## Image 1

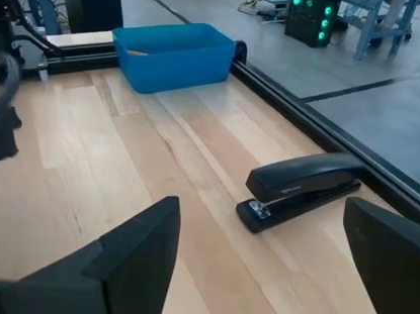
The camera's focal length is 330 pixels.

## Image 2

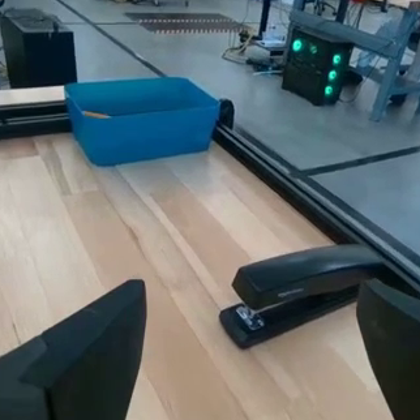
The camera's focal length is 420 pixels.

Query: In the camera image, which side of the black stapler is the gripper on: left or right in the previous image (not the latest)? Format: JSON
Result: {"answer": "left"}
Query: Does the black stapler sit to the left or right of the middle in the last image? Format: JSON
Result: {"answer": "right"}
